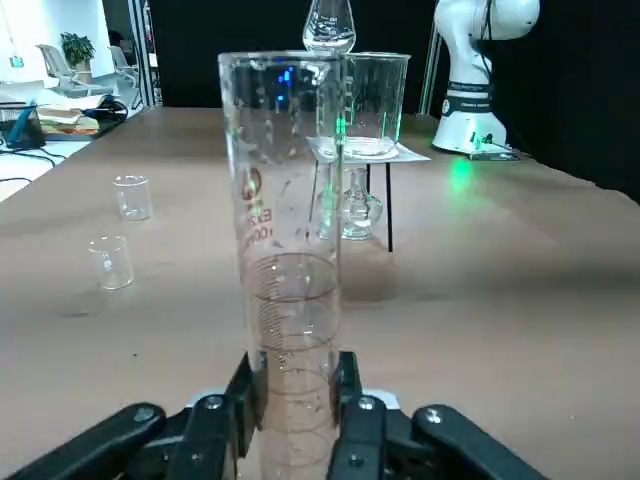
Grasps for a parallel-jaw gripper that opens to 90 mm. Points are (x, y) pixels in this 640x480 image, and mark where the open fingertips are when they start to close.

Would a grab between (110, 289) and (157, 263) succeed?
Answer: No

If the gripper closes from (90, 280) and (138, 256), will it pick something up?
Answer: Yes

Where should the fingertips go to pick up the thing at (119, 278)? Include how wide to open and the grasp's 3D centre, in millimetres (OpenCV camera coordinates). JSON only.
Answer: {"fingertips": [[90, 277], [131, 256]], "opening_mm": 54, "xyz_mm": [-240, 24, 441]}

